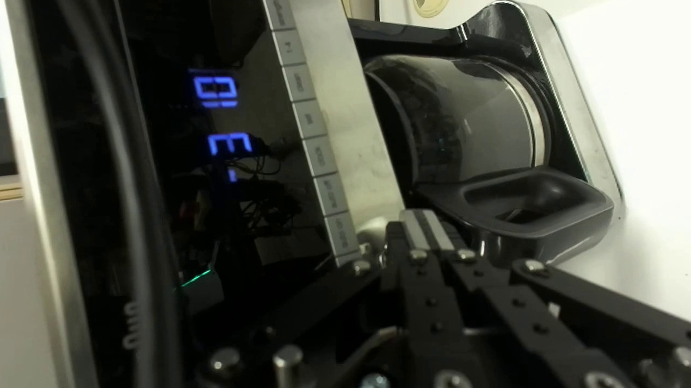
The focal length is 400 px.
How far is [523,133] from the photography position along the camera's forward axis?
0.276 meters

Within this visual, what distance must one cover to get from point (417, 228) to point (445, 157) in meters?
0.100

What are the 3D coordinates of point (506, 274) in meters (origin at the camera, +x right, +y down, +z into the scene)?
(0.051, 0.026, 0.127)

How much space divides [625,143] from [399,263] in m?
0.274

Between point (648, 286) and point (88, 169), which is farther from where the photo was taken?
point (648, 286)

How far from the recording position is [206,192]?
0.136 meters

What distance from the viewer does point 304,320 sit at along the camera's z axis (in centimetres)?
9.6

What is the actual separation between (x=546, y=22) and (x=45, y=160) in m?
0.349

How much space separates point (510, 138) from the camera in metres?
0.270

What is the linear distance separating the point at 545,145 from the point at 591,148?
0.042 meters

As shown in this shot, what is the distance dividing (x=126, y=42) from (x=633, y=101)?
33.4 centimetres

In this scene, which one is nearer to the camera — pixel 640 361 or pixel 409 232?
pixel 640 361

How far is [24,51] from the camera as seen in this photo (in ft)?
0.371

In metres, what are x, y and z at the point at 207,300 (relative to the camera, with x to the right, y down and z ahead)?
(-0.044, 0.034, 0.127)

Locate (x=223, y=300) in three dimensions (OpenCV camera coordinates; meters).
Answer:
(-0.040, 0.035, 0.130)

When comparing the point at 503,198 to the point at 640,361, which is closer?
the point at 640,361

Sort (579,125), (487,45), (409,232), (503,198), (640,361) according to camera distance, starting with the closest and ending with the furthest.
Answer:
1. (640,361)
2. (409,232)
3. (503,198)
4. (579,125)
5. (487,45)

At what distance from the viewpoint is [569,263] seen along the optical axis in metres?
0.345

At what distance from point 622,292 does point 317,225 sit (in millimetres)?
286

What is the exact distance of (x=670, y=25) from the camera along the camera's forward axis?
280mm

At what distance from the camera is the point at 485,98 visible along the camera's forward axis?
275mm

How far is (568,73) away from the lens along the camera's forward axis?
0.314 meters

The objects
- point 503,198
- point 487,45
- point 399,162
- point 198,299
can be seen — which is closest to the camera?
point 198,299
